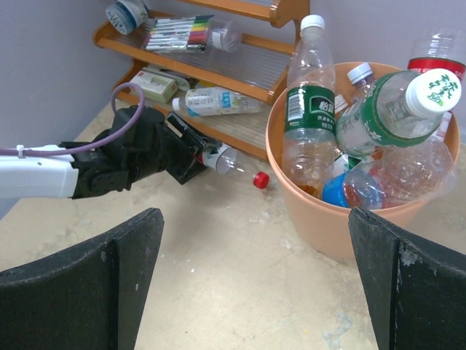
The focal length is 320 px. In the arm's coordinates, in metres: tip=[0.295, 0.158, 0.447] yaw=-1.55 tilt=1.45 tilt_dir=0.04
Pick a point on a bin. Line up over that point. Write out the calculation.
Bin: at (320, 220)
Where the gripper would land: (301, 326)
Error right in the image: about 0.040 m
Error up in the image: about 0.101 m
Image right, in the arm's axes = (cos(yaw), sin(yaw)) = (cos(-1.55), sin(-1.55)) = (0.021, -1.000)
Image up, in the arm's axes = (-sin(yaw), cos(yaw)) = (1.000, 0.021)
Move = error right * image right + error up * image up = 0.040 * (0.021, -1.000) + 0.101 * (1.000, 0.021) = (0.102, -0.038) m
Goal = tip + move = (0.295, 0.158) + (0.102, -0.038) = (0.397, 0.120) m
Length of the move = sqrt(0.102^2 + (-0.038)^2) = 0.109 m
Lined up before the move (within 0.02 m)? 0.109 >= 0.02, so no
